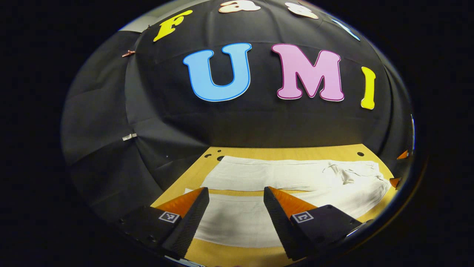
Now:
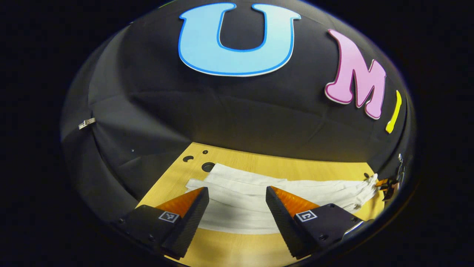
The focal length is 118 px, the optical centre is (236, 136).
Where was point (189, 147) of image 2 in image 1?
[207, 150]
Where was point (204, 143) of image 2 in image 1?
[219, 146]
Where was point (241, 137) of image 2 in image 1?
[240, 136]
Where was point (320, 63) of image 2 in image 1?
[270, 79]
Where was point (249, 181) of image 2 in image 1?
[247, 161]
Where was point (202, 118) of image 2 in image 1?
[214, 127]
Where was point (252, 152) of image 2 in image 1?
[251, 146]
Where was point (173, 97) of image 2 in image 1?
[194, 117]
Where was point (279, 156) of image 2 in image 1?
[270, 146]
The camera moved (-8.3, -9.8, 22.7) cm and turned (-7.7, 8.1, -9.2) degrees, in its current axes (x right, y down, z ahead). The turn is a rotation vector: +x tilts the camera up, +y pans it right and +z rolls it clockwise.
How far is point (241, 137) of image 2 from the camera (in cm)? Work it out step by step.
Same point in image 1: (240, 136)
Lens distortion: small
Corrected for the turn = (240, 136) rotated by (7.7, -8.1, 9.2) degrees = (225, 119)
Parallax in y = 119 − 137 = -18 px
Pixels from centre = 119 − 136 = -17 px
Depth = (focal length × move down − pixels from centre × move ahead) / parallax = (118 × (-9.8) − (-17) × 22.7) / (-18) = (-1156.4 − (-385.9)) / (-18) = -770.5 / (-18) = 42.8 cm
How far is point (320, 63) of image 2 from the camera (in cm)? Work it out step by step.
Same point in image 1: (270, 79)
Lens distortion: too large to triangulate
Depth ≈ 18.1 cm
